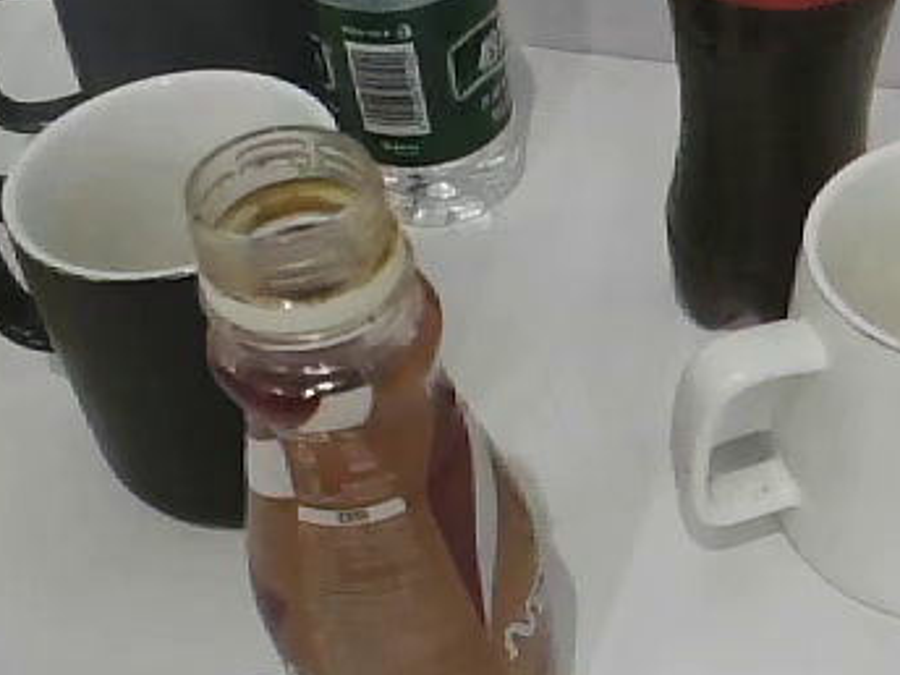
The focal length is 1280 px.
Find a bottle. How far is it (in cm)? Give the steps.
Position in the image: (385, 558)
Edges: (250, 492), (492, 447)
Span in the image = √((492 − 250)² + (492 − 447)²) = 246 px
Real span ≈ 4.1 cm
Distance = focal length × real span / span in the image = 1280 × 4.1 / 246 = 21.3 cm
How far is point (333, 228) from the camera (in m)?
0.177
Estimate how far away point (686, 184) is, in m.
0.346
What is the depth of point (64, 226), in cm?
29.2
